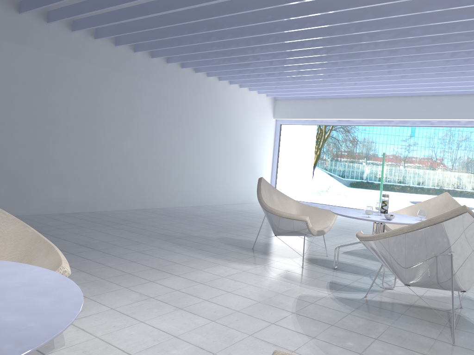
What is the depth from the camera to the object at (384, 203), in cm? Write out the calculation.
Opposite edges: (385, 193), (383, 213)
Real size parallel to the image plane: about 17.2 cm
Size in pixels = sqrt((385 - 383)^2 + (213 - 193)^2) = 20 px
Focal length: about 410 px
Distance from the camera = focal length * real size / size in pixels = 410 * 17.2 / 20 = 352.6 cm
